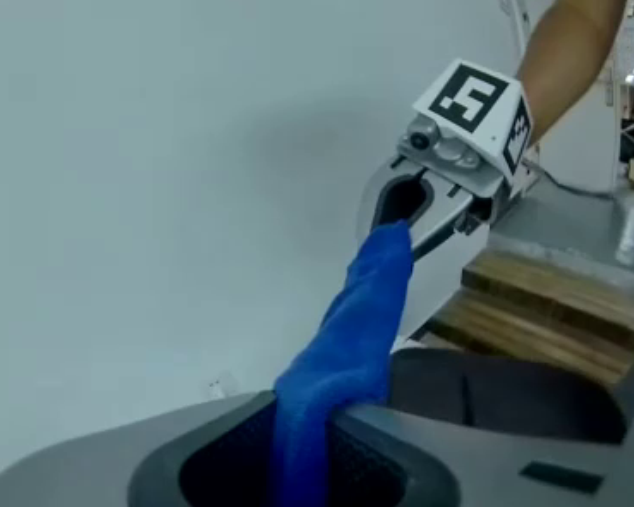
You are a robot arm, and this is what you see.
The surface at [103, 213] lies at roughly 15 inches from the camera.
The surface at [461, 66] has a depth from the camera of 9 inches.
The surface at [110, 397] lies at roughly 17 inches from the camera.
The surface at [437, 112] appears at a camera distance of 9 inches.
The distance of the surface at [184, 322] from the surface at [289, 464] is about 20 inches.
